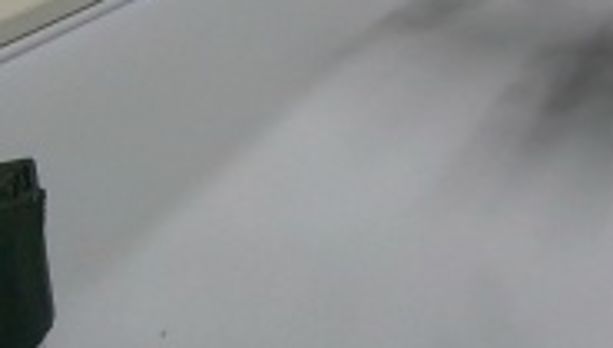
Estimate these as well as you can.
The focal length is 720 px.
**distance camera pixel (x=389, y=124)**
9.9 inches

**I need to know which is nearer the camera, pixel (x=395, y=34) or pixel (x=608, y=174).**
pixel (x=608, y=174)

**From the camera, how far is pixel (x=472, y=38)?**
12.2 inches

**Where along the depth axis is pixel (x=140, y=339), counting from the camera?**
6.7 inches

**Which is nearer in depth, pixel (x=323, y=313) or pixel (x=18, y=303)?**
pixel (x=18, y=303)

